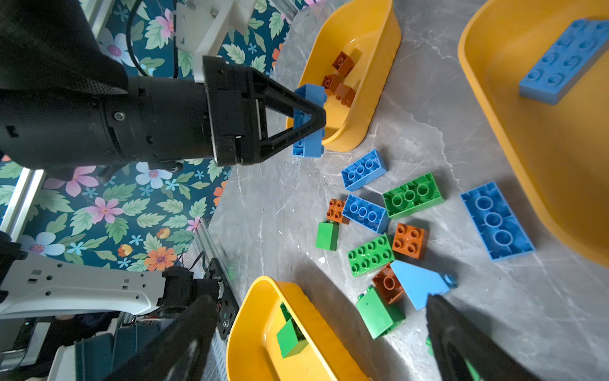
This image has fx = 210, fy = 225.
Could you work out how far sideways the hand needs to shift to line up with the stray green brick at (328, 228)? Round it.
Right: 2 cm
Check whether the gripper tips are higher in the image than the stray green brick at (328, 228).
No
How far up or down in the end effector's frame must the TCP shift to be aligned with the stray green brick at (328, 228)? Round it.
Down: 12 cm
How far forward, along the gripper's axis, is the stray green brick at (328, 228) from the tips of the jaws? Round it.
Approx. 21 cm
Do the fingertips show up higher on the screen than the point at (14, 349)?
Yes
